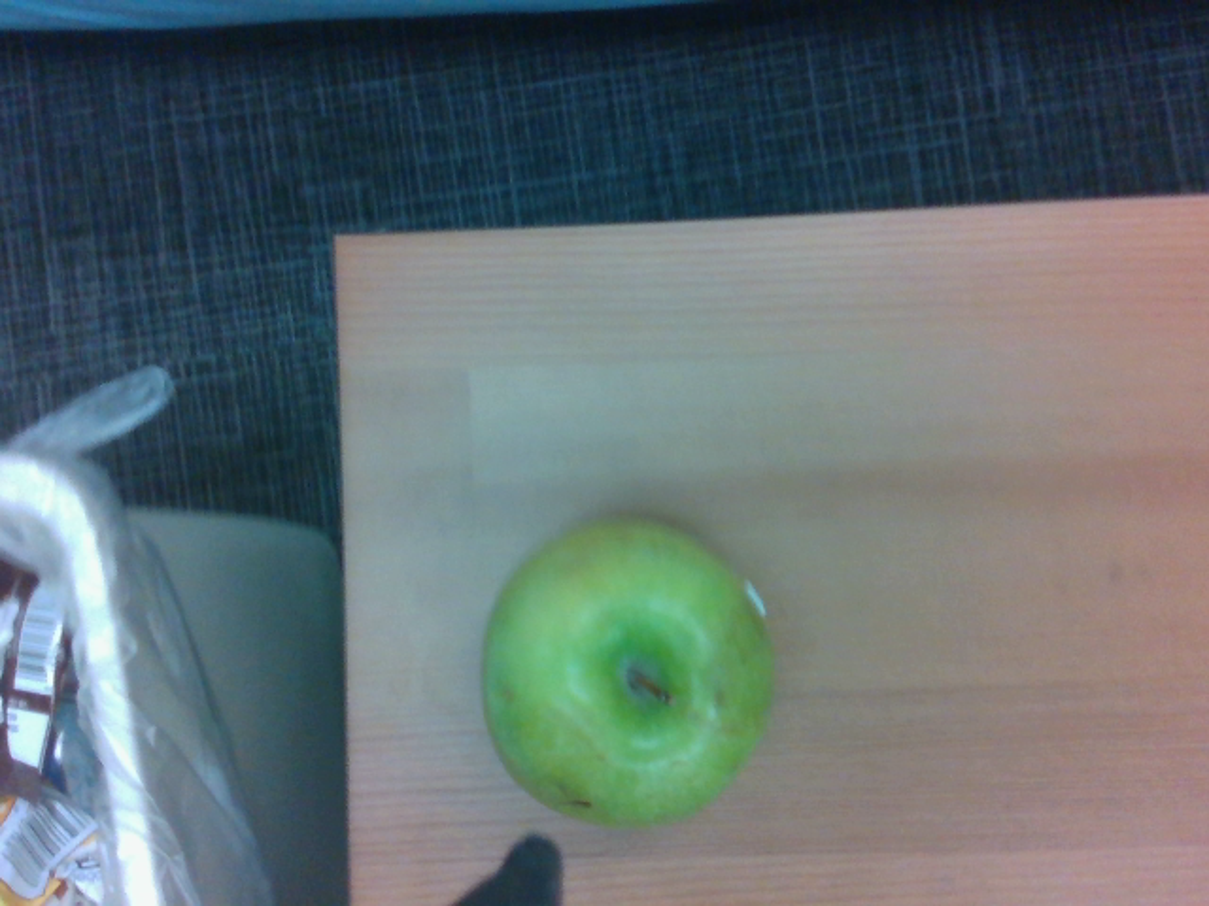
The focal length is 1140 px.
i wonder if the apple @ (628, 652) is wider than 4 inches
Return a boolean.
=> false
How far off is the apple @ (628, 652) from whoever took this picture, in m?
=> Around 0.256 metres.
